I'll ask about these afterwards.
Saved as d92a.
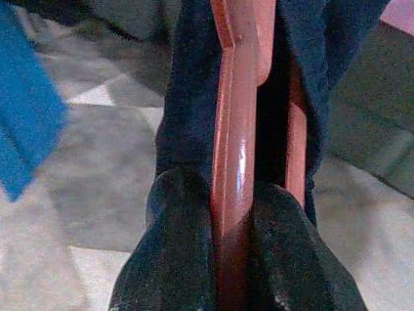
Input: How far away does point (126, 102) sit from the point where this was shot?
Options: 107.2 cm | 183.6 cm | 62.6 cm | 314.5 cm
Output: 107.2 cm
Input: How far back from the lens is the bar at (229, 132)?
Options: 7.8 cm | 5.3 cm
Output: 7.8 cm
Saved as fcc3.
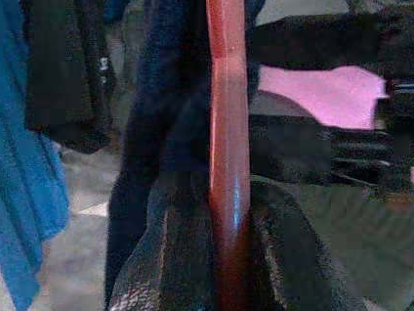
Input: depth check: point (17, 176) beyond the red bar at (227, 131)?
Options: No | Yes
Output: Yes
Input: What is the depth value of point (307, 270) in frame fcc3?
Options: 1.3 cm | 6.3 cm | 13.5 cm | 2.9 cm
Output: 6.3 cm
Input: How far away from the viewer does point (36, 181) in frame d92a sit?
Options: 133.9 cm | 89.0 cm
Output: 89.0 cm
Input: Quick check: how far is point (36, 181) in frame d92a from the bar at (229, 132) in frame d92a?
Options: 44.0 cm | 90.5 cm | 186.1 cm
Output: 90.5 cm
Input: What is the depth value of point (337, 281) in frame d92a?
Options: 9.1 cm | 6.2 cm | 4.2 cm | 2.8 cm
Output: 6.2 cm
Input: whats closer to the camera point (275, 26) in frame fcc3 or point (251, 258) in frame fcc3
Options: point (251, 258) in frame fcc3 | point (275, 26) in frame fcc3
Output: point (251, 258) in frame fcc3
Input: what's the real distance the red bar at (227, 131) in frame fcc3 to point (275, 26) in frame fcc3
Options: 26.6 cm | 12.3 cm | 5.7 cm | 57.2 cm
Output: 12.3 cm
